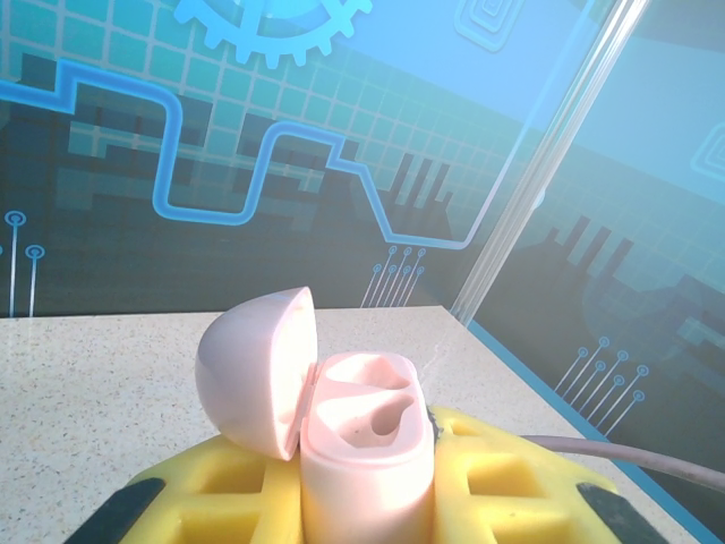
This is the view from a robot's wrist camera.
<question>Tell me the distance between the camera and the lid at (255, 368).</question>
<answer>6.8 cm</answer>
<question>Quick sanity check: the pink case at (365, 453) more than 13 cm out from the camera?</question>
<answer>Nope</answer>
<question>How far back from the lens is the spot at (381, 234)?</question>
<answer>75.9 cm</answer>
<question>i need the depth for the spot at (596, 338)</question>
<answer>78.1 cm</answer>
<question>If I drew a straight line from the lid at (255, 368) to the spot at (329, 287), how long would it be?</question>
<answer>69.3 cm</answer>
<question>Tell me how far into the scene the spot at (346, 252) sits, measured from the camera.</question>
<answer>73.8 cm</answer>
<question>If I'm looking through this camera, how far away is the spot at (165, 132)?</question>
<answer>49.4 cm</answer>
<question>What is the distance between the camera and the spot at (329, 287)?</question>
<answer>76.0 cm</answer>
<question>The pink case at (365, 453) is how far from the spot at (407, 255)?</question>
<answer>76.5 cm</answer>
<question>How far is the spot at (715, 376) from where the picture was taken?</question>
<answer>64.6 cm</answer>
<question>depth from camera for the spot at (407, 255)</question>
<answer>82.4 cm</answer>
